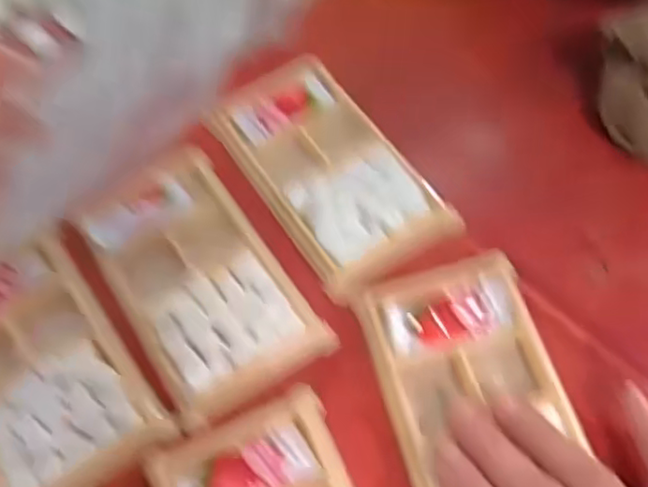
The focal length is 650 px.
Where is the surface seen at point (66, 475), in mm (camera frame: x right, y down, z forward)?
(-111, 100, 278)

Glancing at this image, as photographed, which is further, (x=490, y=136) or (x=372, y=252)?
(x=490, y=136)

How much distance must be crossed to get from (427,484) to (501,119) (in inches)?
8.72

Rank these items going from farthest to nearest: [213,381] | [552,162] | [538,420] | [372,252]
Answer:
[552,162], [372,252], [213,381], [538,420]

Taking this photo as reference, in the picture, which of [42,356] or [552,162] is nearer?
[42,356]

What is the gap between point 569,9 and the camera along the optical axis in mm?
382

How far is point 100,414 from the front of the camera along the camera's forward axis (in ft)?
0.95

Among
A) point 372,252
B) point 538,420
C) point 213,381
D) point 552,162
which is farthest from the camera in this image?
point 552,162

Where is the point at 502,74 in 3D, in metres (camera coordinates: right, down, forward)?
(0.109, -0.104, 0.396)

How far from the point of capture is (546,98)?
0.38m

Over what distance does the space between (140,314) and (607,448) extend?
8.74 inches

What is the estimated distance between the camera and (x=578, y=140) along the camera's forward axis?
1.205 feet

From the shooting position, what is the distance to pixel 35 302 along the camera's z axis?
32.0 cm

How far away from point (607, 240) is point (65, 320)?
275mm

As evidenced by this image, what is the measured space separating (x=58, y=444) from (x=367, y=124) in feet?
0.73

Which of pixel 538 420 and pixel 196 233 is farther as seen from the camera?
pixel 196 233

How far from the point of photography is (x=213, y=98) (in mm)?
369

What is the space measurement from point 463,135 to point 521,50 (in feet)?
0.21

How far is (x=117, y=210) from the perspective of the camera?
0.34 meters

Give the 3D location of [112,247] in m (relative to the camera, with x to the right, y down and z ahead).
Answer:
(-0.107, 0.002, 0.328)

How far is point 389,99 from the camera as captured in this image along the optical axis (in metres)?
0.41

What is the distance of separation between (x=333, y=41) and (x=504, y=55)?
106 mm

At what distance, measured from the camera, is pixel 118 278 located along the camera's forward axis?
1.052 ft
